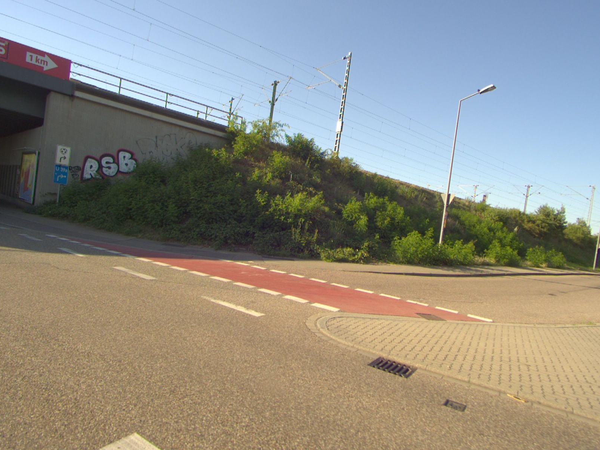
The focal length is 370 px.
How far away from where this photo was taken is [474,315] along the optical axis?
8624 mm

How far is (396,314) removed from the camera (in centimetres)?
756

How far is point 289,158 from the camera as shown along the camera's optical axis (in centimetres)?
2442

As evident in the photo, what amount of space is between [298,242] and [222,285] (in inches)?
311

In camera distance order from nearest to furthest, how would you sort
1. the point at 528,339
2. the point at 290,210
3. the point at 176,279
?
1. the point at 528,339
2. the point at 176,279
3. the point at 290,210

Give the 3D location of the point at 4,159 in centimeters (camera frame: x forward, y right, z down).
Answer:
(2715, -2157, -454)

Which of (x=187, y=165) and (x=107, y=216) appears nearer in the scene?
(x=107, y=216)

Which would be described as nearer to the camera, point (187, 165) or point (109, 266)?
point (109, 266)

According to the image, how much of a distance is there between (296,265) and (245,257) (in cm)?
190

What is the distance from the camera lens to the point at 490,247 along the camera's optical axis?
29.3 metres

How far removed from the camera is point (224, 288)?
25.4 ft

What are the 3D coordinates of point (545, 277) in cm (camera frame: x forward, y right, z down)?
(2177, 1451, 299)

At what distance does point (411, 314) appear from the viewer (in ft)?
25.3

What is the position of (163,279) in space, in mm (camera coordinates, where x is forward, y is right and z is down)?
(7742, -2856, 1106)

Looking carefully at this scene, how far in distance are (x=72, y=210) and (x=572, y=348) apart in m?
19.1

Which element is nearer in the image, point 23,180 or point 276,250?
point 276,250

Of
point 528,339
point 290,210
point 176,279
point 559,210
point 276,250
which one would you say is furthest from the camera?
point 559,210

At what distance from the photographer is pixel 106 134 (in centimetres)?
2072

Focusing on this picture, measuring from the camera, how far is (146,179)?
19.0 m

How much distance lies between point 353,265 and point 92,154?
15.5 metres

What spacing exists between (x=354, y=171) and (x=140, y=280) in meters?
22.0

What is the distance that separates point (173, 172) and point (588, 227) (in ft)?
227

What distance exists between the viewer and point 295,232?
53.4 ft
